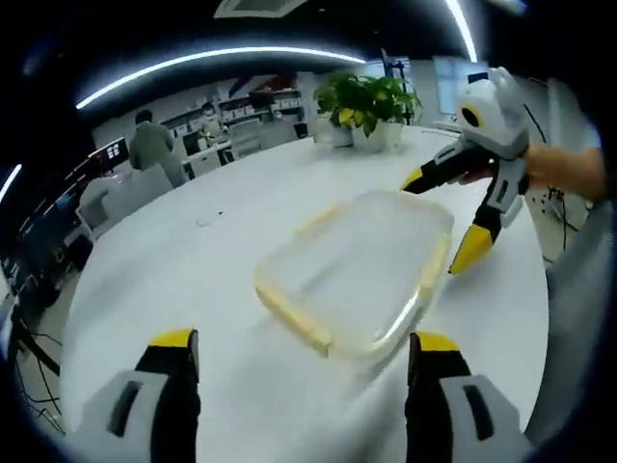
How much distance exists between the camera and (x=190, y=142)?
12.263ft

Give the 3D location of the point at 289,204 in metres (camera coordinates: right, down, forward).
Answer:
(-0.031, -0.067, 0.387)

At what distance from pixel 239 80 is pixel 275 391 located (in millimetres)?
6669

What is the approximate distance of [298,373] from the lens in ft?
0.44

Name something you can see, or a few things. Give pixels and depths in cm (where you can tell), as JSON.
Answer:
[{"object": "clear container", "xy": [352, 270]}, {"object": "potted plant", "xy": [366, 101], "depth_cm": 53.7}, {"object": "white table", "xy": [174, 260], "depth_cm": 29.5}, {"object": "person", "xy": [149, 145], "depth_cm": 147.2}]

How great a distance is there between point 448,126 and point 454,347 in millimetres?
4347

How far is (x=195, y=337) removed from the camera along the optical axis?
88 millimetres

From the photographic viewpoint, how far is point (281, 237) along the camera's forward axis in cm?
29.6

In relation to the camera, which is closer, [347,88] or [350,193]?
[350,193]

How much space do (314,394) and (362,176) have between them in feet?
1.49

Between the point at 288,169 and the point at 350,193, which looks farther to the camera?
the point at 288,169

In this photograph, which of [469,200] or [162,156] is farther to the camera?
[162,156]

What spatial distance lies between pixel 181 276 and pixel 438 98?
209.90 inches

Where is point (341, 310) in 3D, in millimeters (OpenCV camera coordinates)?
(32, 63, 172)

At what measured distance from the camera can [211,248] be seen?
30.6 centimetres

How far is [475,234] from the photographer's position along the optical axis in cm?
12.4

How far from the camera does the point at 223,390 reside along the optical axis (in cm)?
12.4

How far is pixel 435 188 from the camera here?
0.35 m
